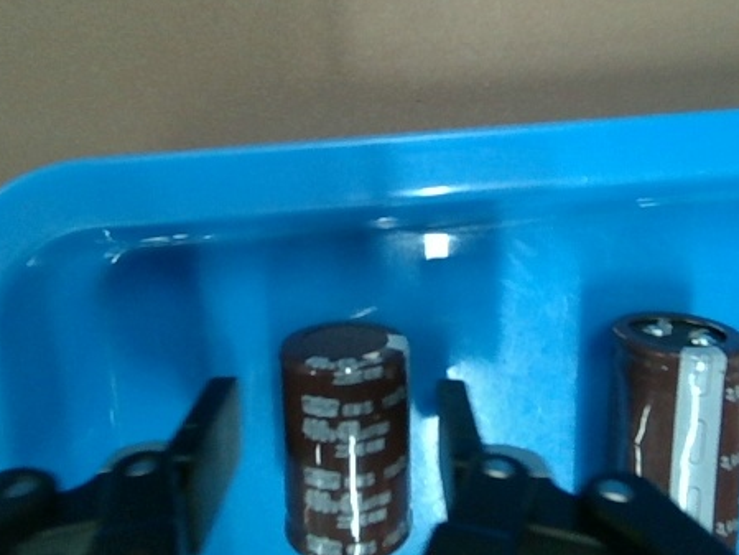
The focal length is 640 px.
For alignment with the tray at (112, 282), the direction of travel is left.
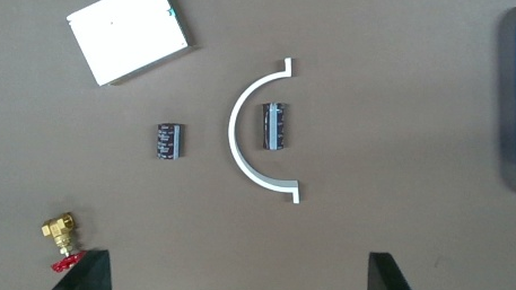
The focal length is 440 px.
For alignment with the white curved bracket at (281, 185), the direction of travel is right.
